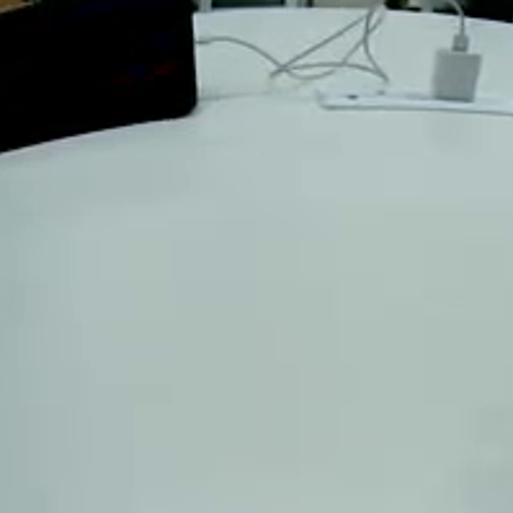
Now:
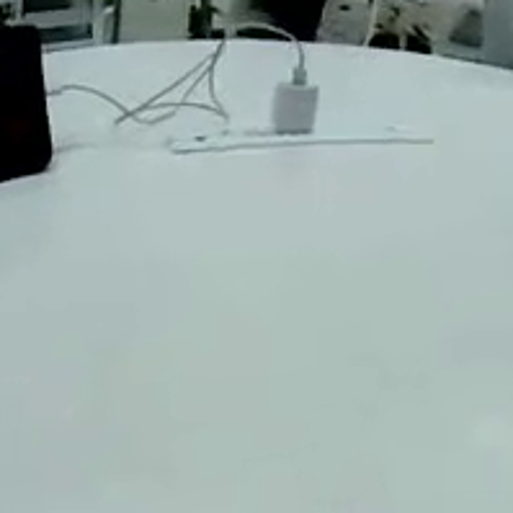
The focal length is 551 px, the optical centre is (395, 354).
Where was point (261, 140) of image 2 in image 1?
[417, 103]
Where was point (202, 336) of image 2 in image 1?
[293, 283]
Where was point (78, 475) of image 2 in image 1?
[124, 397]
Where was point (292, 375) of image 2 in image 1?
[374, 334]
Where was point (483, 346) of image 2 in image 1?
out of view
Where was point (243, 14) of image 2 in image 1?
out of view
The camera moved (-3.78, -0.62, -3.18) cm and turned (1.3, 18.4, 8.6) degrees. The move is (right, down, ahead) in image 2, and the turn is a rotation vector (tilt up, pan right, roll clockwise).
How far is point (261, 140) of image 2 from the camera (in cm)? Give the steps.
In image 1: (417, 103)
Lens distortion: too large to triangulate
Estimated depth: about 48.9 cm
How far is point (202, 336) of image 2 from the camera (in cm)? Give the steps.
In image 1: (293, 283)
Lens distortion: too large to triangulate
Estimated depth: about 27.0 cm
